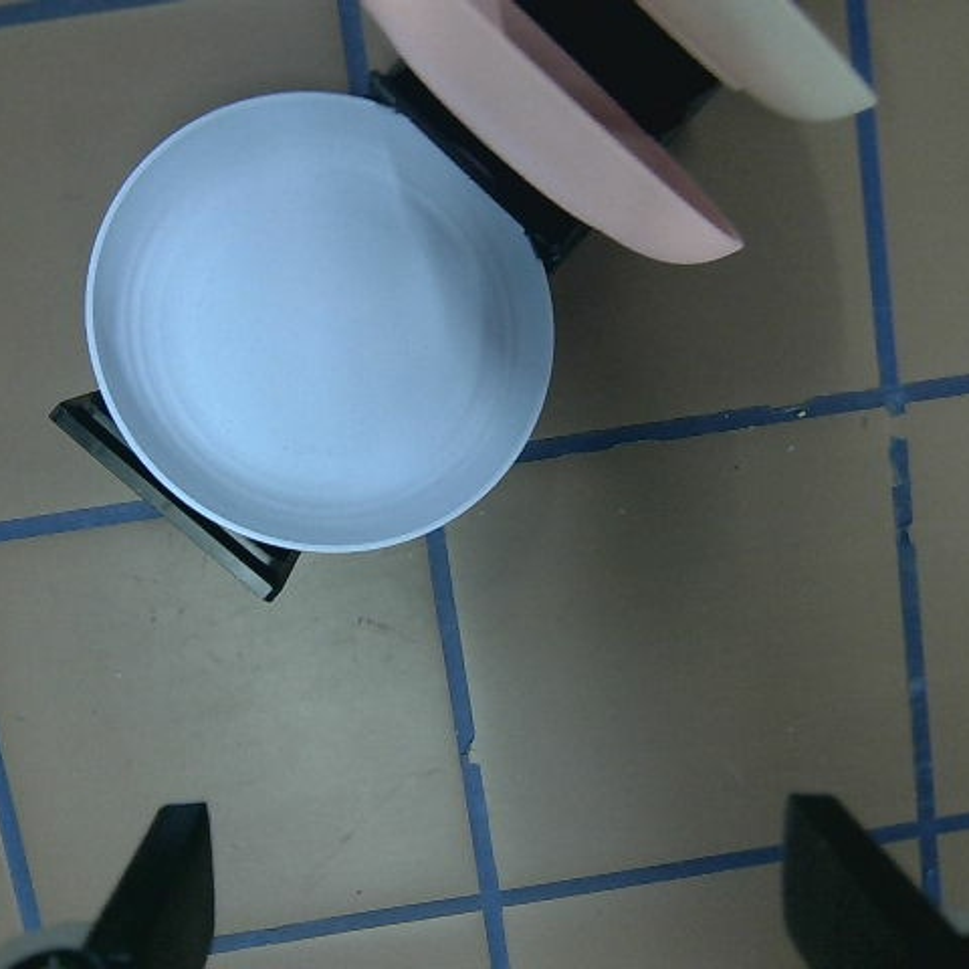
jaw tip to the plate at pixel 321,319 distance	0.321 m
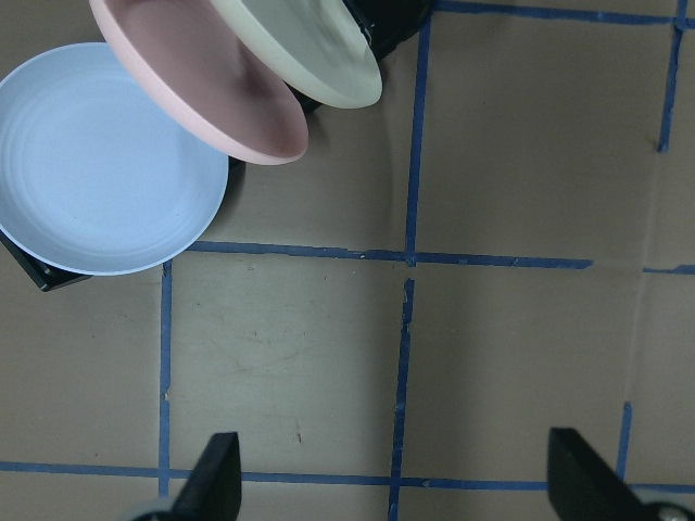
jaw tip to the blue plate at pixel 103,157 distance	0.422 m
